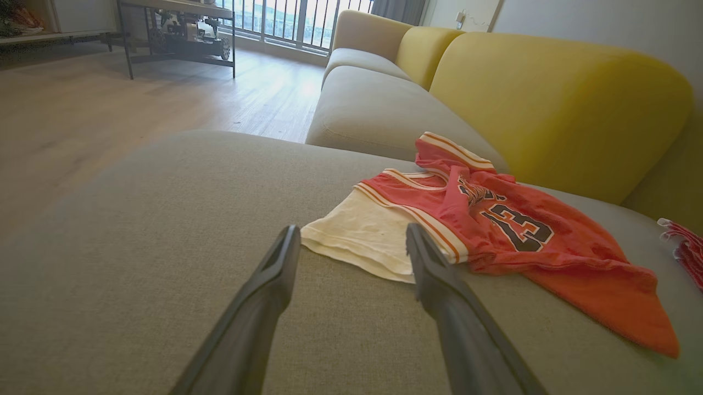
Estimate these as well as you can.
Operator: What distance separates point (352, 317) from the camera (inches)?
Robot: It's roughly 8.3 inches from the lens.
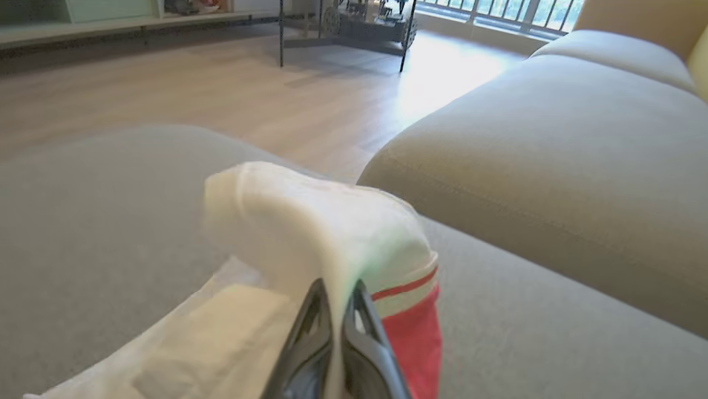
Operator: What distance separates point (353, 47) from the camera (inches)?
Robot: It's roughly 100.7 inches from the lens.
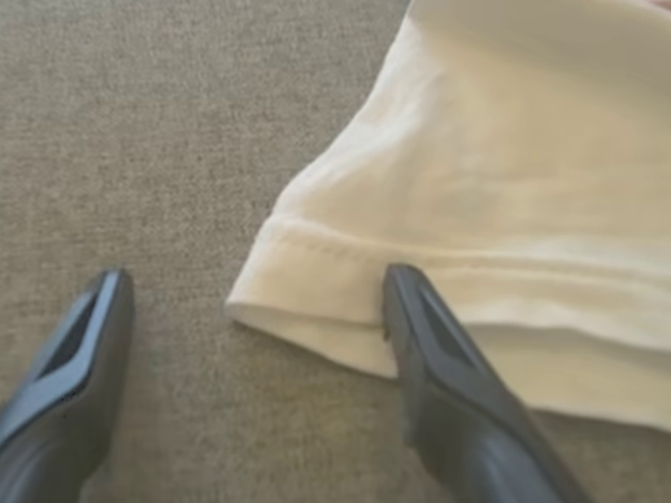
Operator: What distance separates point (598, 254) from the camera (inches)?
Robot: It's roughly 4.7 inches from the lens.
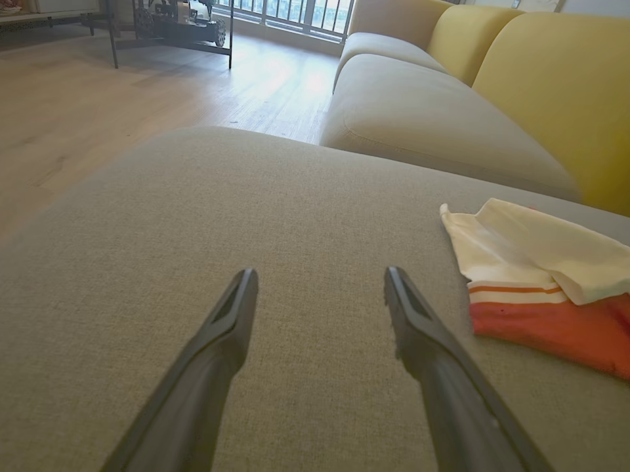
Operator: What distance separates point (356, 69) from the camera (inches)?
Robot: It's roughly 46.5 inches from the lens.
